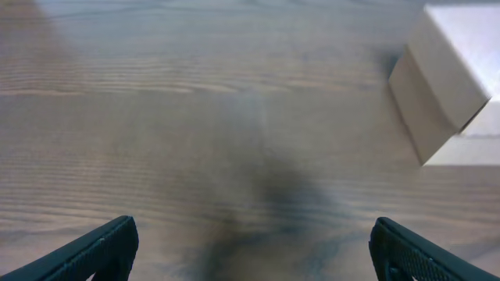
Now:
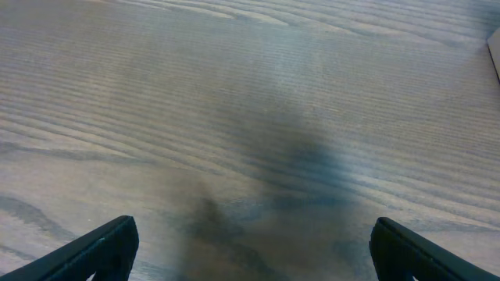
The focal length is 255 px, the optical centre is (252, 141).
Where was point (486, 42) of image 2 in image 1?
[387, 82]
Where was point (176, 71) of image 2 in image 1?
[153, 144]
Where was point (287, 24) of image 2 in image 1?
[237, 90]
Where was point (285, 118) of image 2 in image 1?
[244, 169]
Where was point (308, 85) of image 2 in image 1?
[259, 139]
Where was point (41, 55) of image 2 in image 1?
[36, 148]
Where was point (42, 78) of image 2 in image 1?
[40, 169]
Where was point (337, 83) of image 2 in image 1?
[281, 133]
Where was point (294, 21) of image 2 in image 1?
[242, 87]
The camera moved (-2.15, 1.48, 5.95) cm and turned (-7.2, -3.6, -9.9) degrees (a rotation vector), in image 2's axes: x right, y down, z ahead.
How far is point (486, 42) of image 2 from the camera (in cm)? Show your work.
Same point in image 1: (387, 82)
Lens distortion: small
With the camera's turn undone = (387, 82) rotated by (7.2, 3.6, 9.9) degrees = (425, 72)
Disparity in x = 425 − 486 = -61 px
Pixels from centre = 425 − 252 = 173 px
Depth = (focal length × move right − pixels from centre × move ahead) / disparity = (255 × (-2.15) − 173 × 5.95) / (-61) = (-548.25 − 1029.35) / (-61) = -1577.6 / (-61) = 25.9 cm
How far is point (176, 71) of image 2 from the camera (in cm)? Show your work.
Same point in image 1: (153, 144)
Lens distortion: small
With the camera's turn undone = (153, 144) rotated by (7.2, 3.6, 9.9) degrees = (174, 97)
Disparity in y = 97 − 71 = 26 px
Pixels from centre = 97 − 141 = -44 px
Depth = (focal length × move down − pixels from centre × move ahead) / disparity = (255 × 1.48 − (-44) × 5.95) / 26 = (377.4 − (-261.8)) / 26 = 639.2 / 26 = 24.6 cm
